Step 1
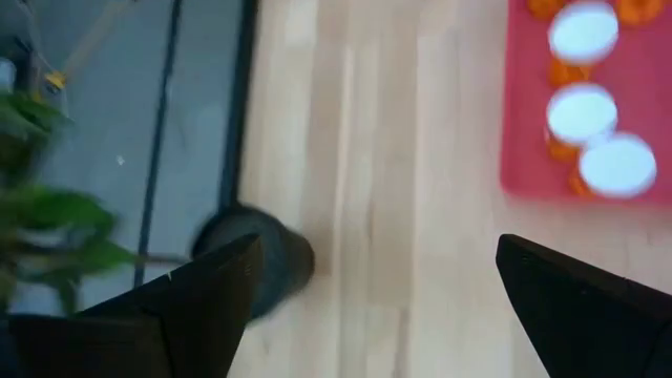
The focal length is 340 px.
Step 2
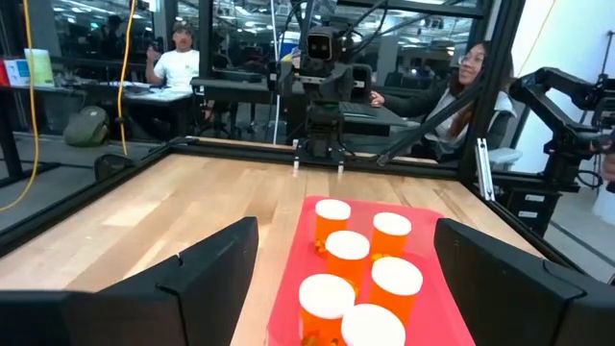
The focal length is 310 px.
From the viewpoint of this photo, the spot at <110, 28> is 2942 millimetres away.
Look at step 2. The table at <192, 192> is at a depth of 565 millimetres.
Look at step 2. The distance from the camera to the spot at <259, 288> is 347 millimetres.
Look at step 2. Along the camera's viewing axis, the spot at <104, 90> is 1881 millimetres out.
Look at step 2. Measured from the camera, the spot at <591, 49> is 2076 millimetres away.
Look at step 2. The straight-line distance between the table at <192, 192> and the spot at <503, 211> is 596 millimetres.
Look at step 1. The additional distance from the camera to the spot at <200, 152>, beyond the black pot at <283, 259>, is 1363 millimetres.
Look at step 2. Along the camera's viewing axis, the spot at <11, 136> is 2431 millimetres out.
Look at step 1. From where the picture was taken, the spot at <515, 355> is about 309 millimetres away.
